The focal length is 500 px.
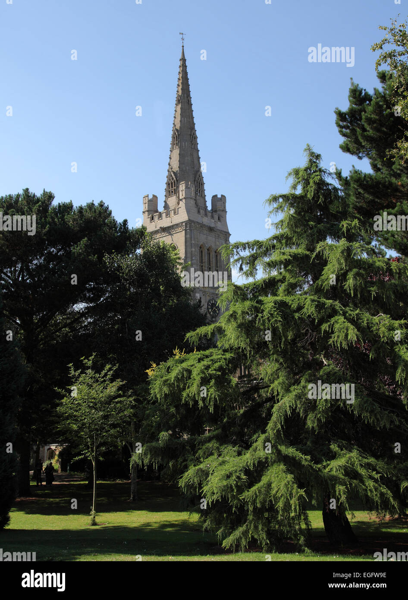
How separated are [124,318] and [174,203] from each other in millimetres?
45807

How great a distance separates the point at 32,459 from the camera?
51562mm

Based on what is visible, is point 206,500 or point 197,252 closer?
point 206,500

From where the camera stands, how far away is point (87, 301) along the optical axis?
2545 centimetres

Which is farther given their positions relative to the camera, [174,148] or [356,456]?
[174,148]

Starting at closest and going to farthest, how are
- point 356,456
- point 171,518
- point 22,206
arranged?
point 356,456
point 171,518
point 22,206

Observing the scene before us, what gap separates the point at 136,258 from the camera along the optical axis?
25.8m

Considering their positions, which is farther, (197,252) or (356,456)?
(197,252)

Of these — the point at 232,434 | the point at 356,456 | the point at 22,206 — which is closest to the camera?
the point at 356,456

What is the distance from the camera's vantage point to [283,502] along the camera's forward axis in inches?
388

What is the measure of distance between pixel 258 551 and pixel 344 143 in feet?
41.4

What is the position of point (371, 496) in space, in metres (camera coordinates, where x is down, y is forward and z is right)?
(3.97, 10.08, 3.38)

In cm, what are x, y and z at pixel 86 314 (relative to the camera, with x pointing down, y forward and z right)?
(77, 2594, -614)

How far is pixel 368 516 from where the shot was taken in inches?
713

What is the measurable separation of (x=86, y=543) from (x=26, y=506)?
11.2 meters

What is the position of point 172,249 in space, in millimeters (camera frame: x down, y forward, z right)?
(-4240, 41719, -2616)

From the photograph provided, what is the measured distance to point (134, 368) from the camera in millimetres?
23141

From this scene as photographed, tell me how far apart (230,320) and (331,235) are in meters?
3.94

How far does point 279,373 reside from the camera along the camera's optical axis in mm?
11977

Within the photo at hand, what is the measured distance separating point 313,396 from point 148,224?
61.2 metres

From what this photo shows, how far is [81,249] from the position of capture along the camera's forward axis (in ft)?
76.7

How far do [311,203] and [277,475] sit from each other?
7324 mm

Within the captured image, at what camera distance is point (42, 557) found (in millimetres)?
9695
